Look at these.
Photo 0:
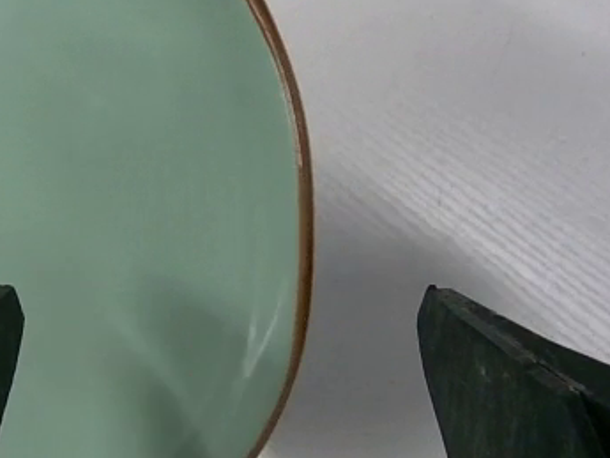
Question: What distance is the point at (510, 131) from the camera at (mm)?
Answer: 310

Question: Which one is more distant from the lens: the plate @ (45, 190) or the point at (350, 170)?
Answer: point at (350, 170)

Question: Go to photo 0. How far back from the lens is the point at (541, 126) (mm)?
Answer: 305

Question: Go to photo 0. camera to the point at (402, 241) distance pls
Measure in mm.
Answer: 317

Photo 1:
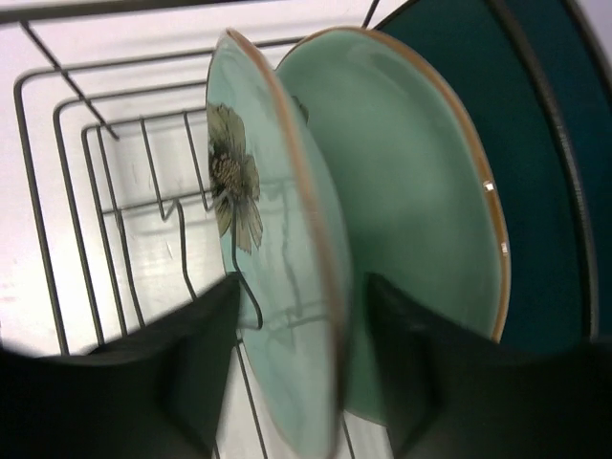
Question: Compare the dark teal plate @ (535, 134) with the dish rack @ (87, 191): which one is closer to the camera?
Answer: dark teal plate

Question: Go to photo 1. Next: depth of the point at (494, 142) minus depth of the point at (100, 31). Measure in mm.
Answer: -150

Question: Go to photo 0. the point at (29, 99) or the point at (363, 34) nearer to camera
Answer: point at (29, 99)

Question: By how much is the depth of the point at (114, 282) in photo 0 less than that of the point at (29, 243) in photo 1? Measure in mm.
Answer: 94

